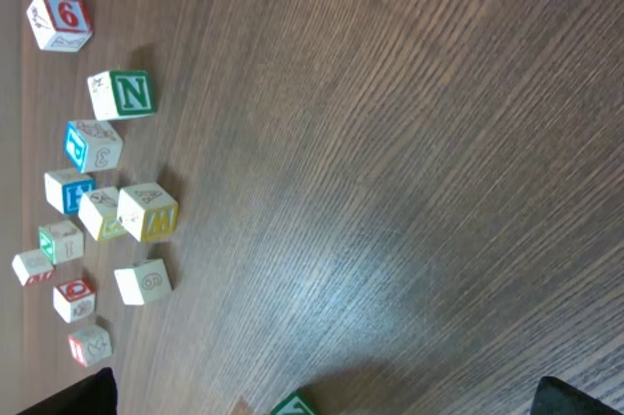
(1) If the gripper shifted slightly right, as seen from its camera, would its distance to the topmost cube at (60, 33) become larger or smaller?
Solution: Larger
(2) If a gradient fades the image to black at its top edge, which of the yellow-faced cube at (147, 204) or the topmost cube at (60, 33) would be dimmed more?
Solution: The topmost cube
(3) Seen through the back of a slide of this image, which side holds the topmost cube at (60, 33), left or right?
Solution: Right
